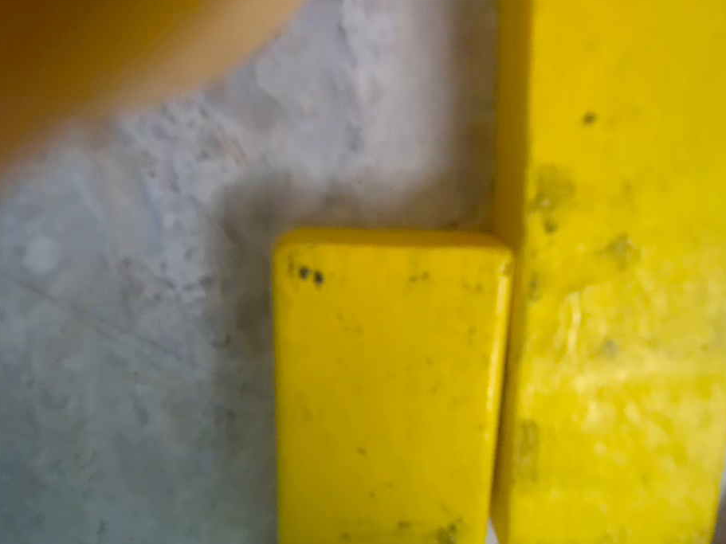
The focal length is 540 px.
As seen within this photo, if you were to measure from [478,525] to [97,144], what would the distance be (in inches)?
2.73

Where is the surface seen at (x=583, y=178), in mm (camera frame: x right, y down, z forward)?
(25, -10, 62)

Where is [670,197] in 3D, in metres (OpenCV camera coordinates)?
(0.036, -0.008, 0.062)

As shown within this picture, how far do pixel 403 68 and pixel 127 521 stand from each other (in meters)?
0.079

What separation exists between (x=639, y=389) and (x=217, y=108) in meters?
0.064

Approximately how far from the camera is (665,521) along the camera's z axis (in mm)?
71

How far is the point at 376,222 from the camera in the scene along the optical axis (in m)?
0.076

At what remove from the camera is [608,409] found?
6.7 cm

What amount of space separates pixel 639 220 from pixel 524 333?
0.018m

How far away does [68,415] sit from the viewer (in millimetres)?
83

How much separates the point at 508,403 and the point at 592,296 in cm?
1.6

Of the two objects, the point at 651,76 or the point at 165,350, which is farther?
the point at 165,350

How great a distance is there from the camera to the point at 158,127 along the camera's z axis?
7.4 cm

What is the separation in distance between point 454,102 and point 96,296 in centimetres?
5.7

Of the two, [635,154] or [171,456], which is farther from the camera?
[171,456]

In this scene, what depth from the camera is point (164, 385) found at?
8.2 cm

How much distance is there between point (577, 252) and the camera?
0.063 meters

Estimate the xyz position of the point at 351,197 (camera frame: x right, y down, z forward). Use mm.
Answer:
(-1, -9, 75)

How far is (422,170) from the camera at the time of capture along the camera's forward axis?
0.245 feet

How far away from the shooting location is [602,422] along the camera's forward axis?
0.067 meters
